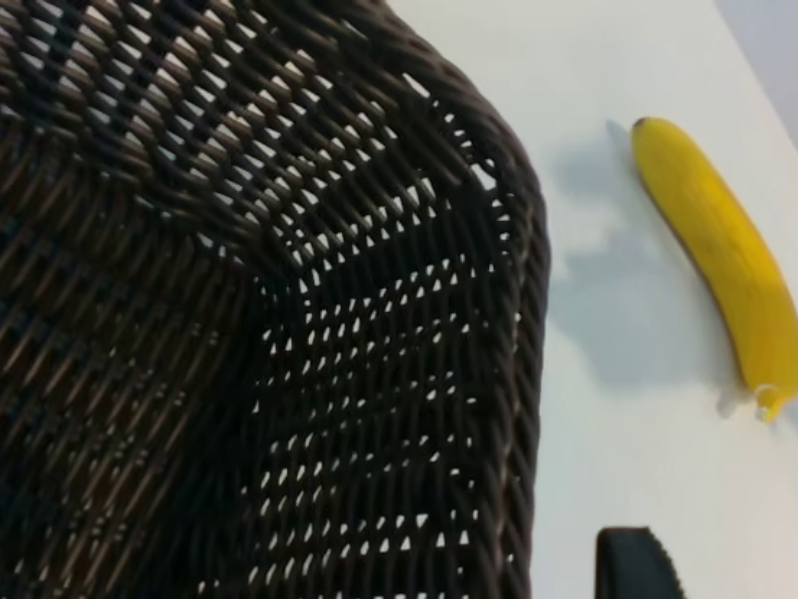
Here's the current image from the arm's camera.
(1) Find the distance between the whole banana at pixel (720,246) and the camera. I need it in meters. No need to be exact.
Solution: 0.43 meters.
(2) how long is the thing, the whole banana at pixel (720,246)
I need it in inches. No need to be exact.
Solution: 7 inches.
